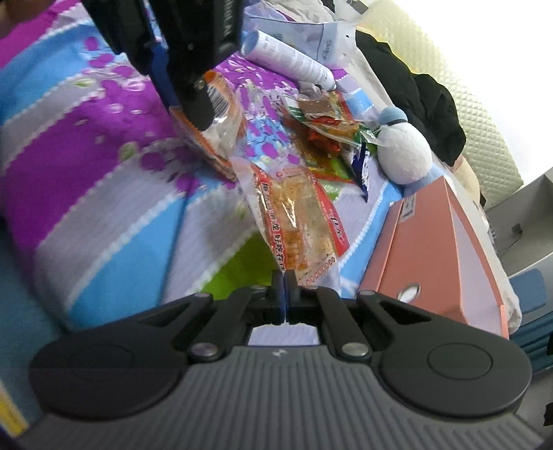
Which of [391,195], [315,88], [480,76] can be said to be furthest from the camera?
[480,76]

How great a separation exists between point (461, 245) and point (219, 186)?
1.420ft

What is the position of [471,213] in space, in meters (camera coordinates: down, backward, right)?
(-0.003, -0.765, 0.713)

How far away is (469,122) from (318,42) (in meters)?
1.714

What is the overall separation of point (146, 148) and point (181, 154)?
0.031 metres

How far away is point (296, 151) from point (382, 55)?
0.622 meters

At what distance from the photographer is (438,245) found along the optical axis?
218 millimetres

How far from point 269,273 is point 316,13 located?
0.845m

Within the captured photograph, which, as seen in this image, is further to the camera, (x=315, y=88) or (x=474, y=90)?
(x=474, y=90)

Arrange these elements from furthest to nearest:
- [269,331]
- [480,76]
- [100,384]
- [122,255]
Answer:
[480,76] → [269,331] → [122,255] → [100,384]

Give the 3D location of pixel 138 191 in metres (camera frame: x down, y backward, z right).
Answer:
(-0.016, -0.163, -0.102)

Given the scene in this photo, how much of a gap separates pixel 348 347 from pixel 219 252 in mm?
139

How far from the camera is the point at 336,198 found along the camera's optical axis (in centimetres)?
32.8

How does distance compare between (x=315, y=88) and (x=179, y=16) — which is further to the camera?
(x=315, y=88)

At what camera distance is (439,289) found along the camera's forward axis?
6.54 inches

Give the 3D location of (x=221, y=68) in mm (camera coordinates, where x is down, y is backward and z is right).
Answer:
(-189, -290, -77)

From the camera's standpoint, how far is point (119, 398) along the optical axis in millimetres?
34

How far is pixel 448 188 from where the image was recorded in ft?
1.200

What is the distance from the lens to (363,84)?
597 mm

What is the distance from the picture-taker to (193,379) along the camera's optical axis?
0.044 meters

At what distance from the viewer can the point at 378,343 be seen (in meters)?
0.066

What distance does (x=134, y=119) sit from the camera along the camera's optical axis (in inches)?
7.19

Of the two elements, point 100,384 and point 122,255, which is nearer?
point 100,384
